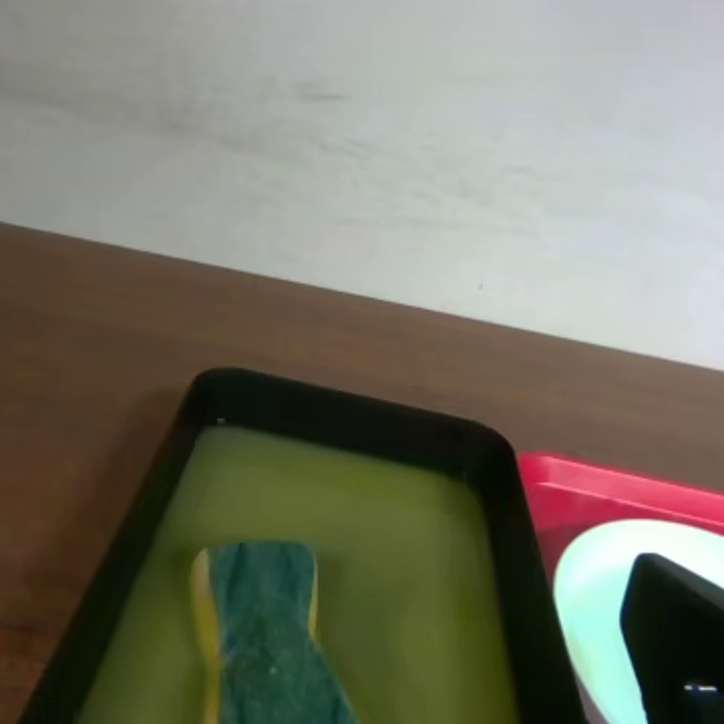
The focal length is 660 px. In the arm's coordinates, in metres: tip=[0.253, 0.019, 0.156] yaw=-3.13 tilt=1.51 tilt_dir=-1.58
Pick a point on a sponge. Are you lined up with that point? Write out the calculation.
Sponge: pixel (266, 634)
Spot straight below the gripper: below the image
Gap right in the image ~ 0.014 m
Gap up in the image ~ 0.109 m
Image right, in the arm's axes = (cos(yaw), sin(yaw)) = (cos(-3.13), sin(-3.13)) = (-1.000, -0.012)
Image up, in the arm's axes = (-sin(yaw), cos(yaw)) = (0.012, -1.000)
Move = gap right * image right + gap up * image up = 0.014 * (-1.000, -0.012) + 0.109 * (0.012, -1.000) = (-0.013, -0.109) m
Target = tip + move = (0.253, 0.019) + (-0.013, -0.109) = (0.240, -0.090) m
Distance to move = sqrt((-0.013)**2 + (-0.109)**2) = 0.110 m
Lined up (within 0.02 m)? 0.110 >= 0.02, so no
